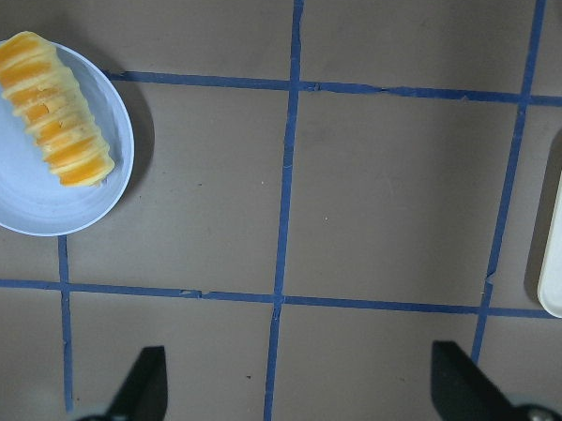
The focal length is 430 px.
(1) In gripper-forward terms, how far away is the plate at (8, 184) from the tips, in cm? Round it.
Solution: That'd be 32 centimeters.
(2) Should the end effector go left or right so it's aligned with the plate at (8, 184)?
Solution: Left, I think.
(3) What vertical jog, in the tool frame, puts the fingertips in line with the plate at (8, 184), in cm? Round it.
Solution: It's 4 centimeters up.
